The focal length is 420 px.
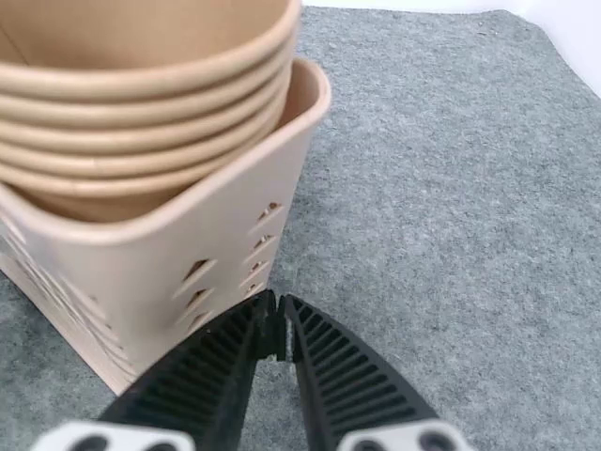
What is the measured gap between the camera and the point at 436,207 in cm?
31.4

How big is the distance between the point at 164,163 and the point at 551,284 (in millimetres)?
292

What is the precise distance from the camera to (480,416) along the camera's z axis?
22.8cm

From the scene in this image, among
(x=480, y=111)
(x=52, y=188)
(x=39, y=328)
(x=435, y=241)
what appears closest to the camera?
(x=52, y=188)

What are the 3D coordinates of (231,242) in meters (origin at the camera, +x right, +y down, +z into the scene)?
(-0.021, 0.004, 0.113)

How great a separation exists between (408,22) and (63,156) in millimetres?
482

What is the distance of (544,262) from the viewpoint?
0.300 metres

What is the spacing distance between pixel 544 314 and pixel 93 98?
11.43 inches

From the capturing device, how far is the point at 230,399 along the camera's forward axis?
0.090m

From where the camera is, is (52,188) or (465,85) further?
(465,85)

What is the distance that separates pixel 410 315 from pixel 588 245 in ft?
0.538

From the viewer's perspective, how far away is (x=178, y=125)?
2.80 inches

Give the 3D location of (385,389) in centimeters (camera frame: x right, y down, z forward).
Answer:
(1.6, 3.5, 9.2)

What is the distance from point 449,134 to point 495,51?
0.175m

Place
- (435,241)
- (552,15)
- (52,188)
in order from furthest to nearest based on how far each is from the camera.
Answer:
(552,15), (435,241), (52,188)

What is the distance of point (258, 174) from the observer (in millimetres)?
94

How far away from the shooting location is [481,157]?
1.170 ft

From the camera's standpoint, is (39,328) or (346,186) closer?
(39,328)

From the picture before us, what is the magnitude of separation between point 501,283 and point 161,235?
25.8 cm

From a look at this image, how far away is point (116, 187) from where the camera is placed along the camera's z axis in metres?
0.074

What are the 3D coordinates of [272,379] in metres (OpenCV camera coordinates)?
(-0.019, 0.079, 0.219)

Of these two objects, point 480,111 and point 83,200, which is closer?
point 83,200

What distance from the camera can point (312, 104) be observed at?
0.103m
